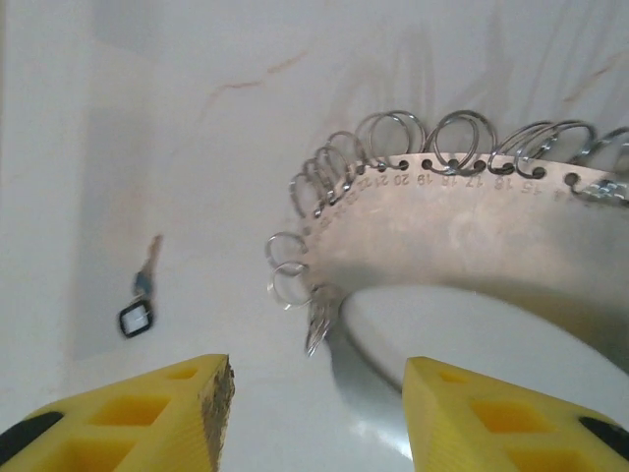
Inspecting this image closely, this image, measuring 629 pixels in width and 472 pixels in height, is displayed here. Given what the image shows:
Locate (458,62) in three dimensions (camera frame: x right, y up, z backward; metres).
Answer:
(0.056, 0.067, -0.147)

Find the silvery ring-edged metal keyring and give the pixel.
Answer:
(462, 217)

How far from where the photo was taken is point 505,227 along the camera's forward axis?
5.40 inches

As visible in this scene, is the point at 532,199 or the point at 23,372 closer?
the point at 532,199

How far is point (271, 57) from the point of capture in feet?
0.67

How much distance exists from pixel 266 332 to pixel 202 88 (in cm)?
15.3

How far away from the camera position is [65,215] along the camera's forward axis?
0.36 m

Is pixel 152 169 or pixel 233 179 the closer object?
pixel 233 179

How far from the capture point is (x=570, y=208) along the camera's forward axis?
0.13 m

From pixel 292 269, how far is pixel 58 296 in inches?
11.65

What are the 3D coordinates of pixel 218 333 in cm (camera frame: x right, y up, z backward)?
(-5.6, -5.8, -22.9)

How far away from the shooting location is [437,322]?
152mm

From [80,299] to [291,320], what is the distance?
24.4cm

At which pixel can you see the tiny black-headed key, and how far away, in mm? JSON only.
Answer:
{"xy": [142, 305], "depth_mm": 277}

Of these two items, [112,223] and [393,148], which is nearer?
[393,148]

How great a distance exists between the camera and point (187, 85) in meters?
0.25

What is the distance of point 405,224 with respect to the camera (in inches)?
6.29

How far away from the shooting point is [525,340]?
0.437 ft

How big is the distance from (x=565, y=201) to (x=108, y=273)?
0.31m
